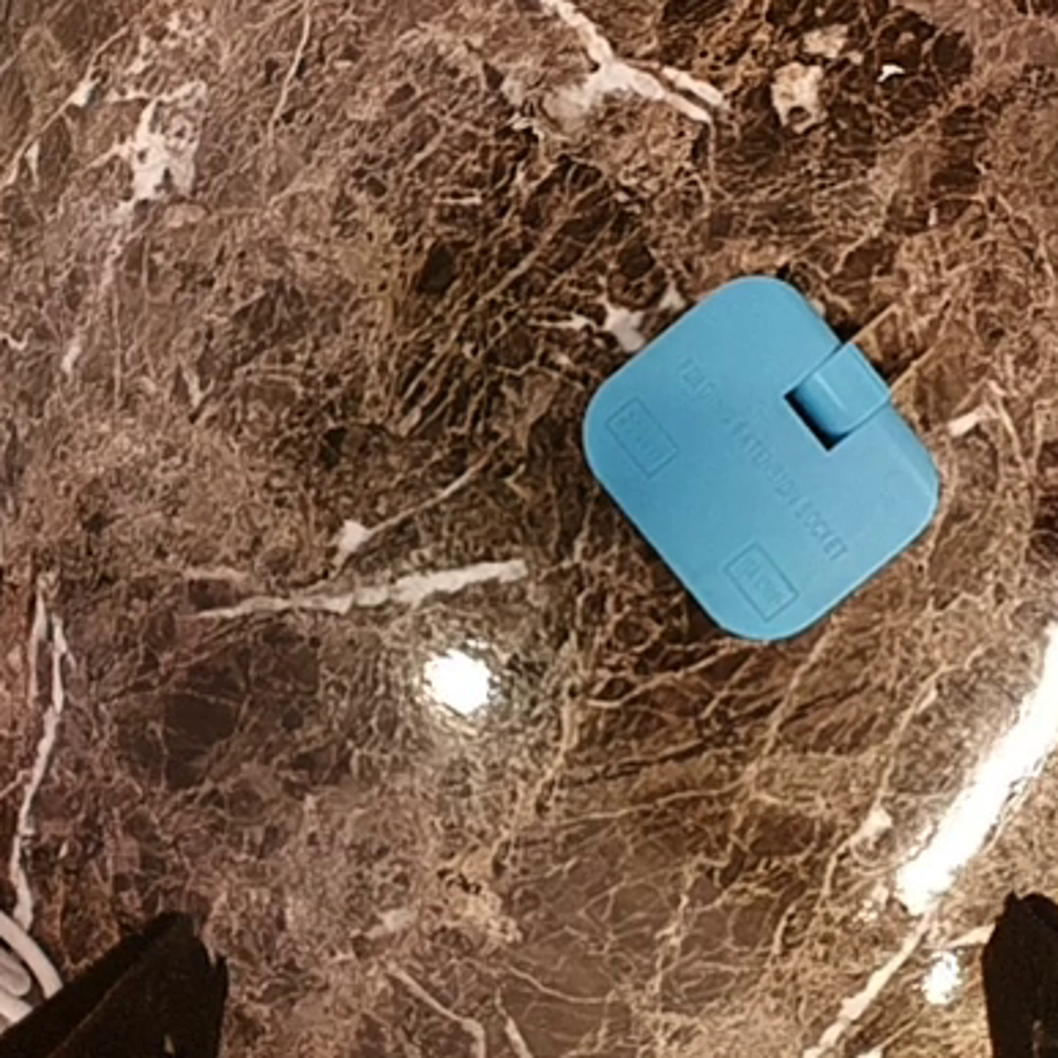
Question: What's the depth to the light blue charger?
Answer: about 18.6 cm

Question: Give me the width of the light blue charger, please.
Answer: about 5.7 cm

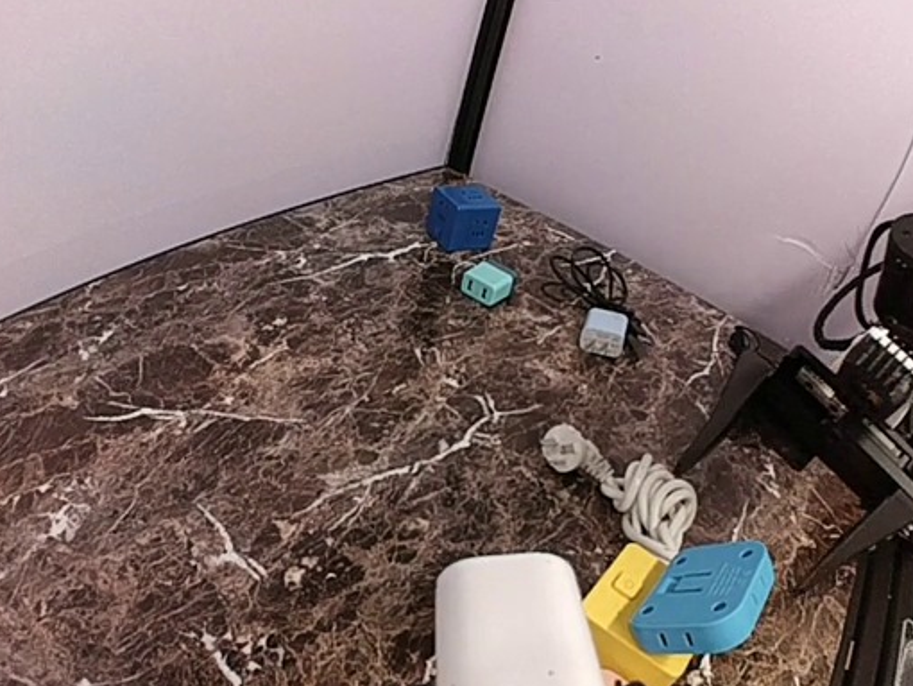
Question: What's the depth to the yellow cube adapter?
Answer: about 29.5 cm

Question: Give me the width of the blue cube at pixel [462, 214], please.
Answer: about 8.0 cm

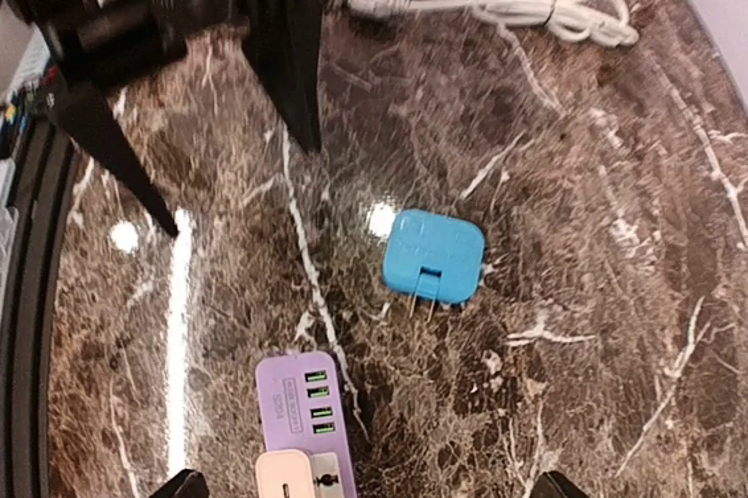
Question: What's the depth to the light blue charger at pixel [432, 256]?
Answer: about 30.1 cm

